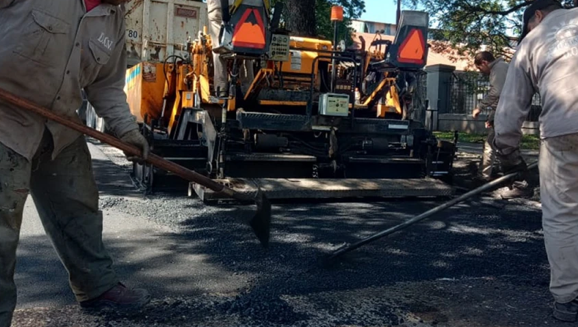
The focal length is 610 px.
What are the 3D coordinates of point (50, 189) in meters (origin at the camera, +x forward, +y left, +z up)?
(3.07, 1.19, -0.13)

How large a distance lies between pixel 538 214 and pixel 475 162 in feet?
10.3

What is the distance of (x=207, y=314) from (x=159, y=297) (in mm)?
410

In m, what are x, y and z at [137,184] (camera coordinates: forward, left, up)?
(7.32, 1.81, -0.25)

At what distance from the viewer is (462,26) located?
52.0 feet

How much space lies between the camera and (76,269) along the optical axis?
314 cm

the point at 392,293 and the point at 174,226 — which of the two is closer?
the point at 392,293

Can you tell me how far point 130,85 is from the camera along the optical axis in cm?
930

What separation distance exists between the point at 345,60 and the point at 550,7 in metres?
3.65

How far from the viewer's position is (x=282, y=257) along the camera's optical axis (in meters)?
4.36

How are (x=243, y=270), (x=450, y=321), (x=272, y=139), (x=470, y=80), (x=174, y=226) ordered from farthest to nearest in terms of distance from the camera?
(x=470, y=80), (x=272, y=139), (x=174, y=226), (x=243, y=270), (x=450, y=321)

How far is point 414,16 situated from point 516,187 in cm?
231

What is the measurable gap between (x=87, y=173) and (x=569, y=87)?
8.36 feet

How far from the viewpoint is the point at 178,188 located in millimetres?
6683

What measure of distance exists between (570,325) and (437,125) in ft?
40.1

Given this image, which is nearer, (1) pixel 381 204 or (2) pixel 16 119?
(2) pixel 16 119

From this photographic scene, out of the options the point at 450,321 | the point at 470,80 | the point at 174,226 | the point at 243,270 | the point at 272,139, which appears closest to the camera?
the point at 450,321

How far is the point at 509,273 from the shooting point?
4.08 meters

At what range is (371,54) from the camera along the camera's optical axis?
25.0 feet

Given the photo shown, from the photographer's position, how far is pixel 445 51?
17.4 meters

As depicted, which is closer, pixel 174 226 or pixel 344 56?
pixel 174 226

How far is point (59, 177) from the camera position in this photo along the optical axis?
3.06 meters

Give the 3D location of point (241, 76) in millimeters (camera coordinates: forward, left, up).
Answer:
(6735, 530, 970)
